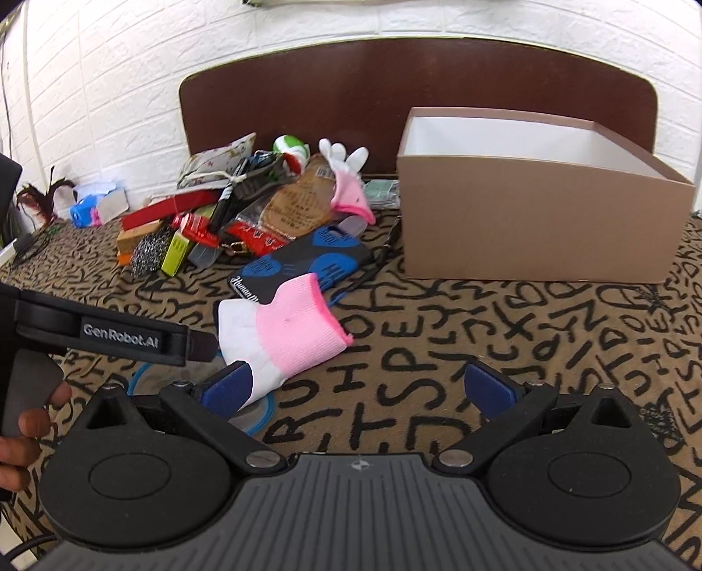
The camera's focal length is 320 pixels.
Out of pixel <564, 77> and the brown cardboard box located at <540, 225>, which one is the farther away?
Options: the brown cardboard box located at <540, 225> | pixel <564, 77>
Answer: pixel <564, 77>
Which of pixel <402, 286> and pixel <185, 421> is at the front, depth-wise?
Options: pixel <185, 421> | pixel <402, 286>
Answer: pixel <185, 421>
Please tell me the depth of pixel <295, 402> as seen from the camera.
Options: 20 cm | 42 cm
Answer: 20 cm
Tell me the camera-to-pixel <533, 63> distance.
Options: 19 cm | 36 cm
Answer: 36 cm
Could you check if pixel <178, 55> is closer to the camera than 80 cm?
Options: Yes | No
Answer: Yes
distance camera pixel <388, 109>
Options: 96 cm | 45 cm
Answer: 45 cm
